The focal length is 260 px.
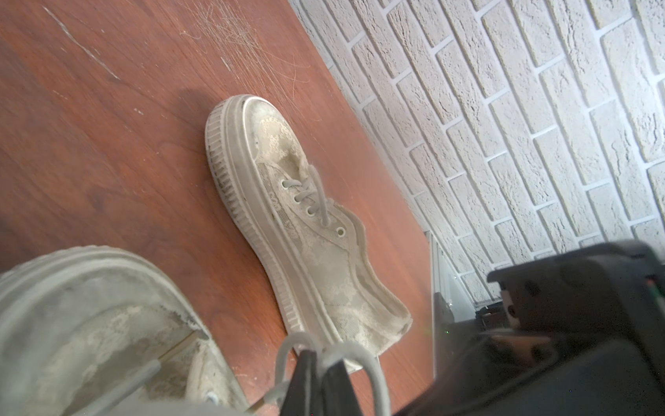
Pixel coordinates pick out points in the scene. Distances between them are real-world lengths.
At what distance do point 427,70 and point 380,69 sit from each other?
0.10 metres

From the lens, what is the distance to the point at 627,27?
1.543 feet

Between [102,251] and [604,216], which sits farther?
[604,216]

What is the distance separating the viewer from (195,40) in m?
0.27

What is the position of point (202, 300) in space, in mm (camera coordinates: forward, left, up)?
(174, 88, -58)

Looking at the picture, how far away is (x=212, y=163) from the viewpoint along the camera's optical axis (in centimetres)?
21.1

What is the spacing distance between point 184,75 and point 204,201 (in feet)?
0.40

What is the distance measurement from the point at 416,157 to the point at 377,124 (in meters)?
0.12

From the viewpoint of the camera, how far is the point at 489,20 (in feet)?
1.68

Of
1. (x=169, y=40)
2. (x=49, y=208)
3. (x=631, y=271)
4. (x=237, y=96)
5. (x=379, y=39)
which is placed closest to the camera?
(x=631, y=271)

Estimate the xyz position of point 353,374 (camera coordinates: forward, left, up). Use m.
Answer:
(0.270, -0.020, -0.158)

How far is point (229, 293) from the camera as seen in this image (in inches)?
7.56

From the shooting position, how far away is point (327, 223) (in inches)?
8.68

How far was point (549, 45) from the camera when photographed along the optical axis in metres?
0.51

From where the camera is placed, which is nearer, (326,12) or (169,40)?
(169,40)

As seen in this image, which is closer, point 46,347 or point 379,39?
point 46,347

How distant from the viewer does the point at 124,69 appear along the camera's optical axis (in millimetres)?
193

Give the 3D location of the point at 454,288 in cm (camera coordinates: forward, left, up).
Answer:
(69.6, -31.1, -19.4)

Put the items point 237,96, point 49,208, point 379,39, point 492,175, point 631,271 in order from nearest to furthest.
point 631,271
point 49,208
point 237,96
point 379,39
point 492,175

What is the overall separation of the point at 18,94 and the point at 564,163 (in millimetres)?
802

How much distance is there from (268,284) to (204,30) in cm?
27.0

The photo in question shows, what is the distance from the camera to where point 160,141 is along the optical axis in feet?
0.64

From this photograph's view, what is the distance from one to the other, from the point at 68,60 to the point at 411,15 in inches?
22.54
